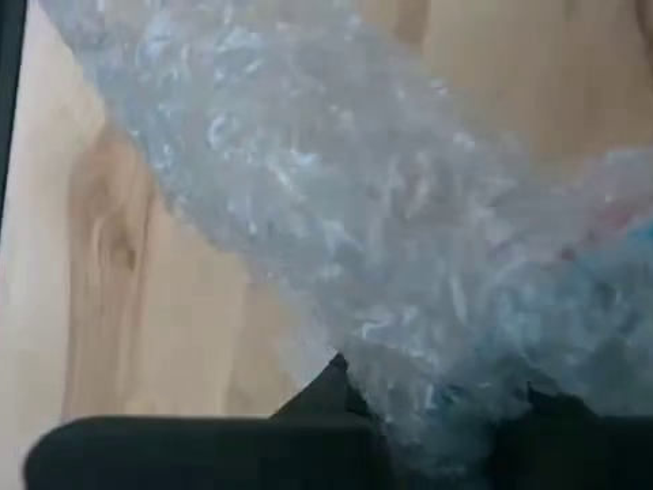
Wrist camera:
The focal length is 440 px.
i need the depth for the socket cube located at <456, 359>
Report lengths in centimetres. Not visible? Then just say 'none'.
none

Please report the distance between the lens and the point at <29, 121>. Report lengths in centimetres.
16.6

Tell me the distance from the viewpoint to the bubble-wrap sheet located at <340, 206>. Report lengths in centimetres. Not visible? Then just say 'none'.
15.2

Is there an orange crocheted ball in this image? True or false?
false

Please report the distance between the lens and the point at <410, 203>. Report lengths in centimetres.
15.1

